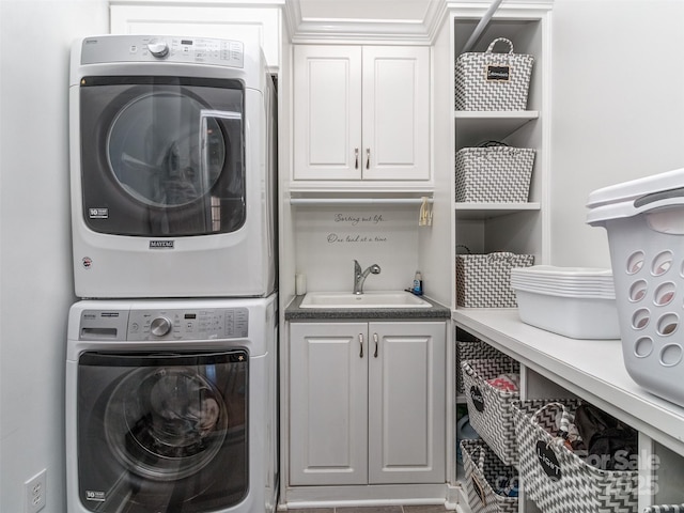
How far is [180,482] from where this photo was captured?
130cm

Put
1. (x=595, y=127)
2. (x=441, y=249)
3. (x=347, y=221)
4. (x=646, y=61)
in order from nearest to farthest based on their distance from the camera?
1. (x=646, y=61)
2. (x=595, y=127)
3. (x=441, y=249)
4. (x=347, y=221)

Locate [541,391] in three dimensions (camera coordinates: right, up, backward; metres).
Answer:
(0.65, -0.44, -1.13)

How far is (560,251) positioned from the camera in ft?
5.45

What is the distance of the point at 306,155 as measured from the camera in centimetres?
199

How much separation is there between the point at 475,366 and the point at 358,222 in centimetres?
121

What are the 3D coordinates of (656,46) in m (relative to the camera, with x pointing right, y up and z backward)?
(1.07, 0.72, -1.17)

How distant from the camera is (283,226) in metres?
1.73

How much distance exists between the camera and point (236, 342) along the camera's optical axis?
1317mm

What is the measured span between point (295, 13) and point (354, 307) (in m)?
1.55

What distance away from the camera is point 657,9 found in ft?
3.83

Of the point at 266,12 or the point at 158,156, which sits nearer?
the point at 158,156

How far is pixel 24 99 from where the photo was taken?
3.87 ft

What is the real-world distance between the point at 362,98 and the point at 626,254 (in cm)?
166

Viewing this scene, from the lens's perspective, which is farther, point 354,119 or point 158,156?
point 354,119

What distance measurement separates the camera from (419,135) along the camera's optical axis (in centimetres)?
201

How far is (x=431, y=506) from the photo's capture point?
66.3 inches

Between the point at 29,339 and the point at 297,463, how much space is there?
1238 mm

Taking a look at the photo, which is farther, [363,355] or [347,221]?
[347,221]

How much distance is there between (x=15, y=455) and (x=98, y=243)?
76 centimetres

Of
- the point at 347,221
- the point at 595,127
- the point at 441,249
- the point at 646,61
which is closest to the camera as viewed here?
the point at 646,61

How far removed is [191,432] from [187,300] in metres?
0.50

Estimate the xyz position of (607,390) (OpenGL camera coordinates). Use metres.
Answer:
(0.57, -0.29, -0.74)
